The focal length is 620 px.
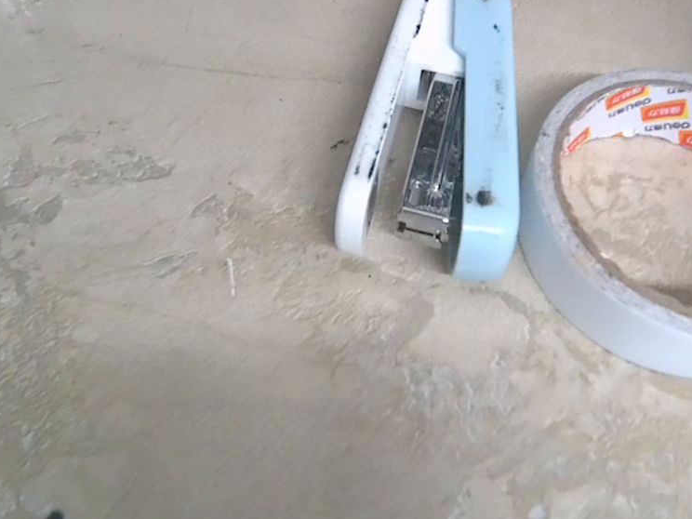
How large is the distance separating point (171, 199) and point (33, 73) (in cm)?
7.9

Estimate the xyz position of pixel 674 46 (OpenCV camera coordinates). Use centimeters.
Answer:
(12.9, -7.9, 23.2)

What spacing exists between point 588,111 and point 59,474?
0.18 meters

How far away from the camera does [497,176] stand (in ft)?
0.56

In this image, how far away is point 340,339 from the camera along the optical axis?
7.03 inches

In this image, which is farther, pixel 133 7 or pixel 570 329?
pixel 133 7

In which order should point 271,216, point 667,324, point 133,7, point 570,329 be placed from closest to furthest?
point 667,324, point 570,329, point 271,216, point 133,7

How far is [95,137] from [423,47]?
0.376ft

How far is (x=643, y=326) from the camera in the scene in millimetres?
159

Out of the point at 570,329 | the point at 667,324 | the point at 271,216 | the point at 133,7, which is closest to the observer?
the point at 667,324

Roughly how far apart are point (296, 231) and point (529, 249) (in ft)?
0.23

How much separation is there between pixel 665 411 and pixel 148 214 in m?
0.16

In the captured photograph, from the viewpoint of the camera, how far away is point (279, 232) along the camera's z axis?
19.6cm

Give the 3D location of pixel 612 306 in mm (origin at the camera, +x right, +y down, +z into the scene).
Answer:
(69, 11, 160)

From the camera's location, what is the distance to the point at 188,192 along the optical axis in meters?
0.20

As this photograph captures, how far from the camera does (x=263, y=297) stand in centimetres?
18.6

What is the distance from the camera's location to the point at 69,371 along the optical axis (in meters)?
0.18

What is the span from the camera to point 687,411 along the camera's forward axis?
167 millimetres

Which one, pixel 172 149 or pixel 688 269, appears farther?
pixel 172 149

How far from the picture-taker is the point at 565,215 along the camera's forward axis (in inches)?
6.62

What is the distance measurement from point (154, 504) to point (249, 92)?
130 mm

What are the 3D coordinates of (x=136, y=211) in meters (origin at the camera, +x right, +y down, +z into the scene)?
(-0.066, -0.015, 0.201)

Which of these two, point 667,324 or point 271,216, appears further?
point 271,216
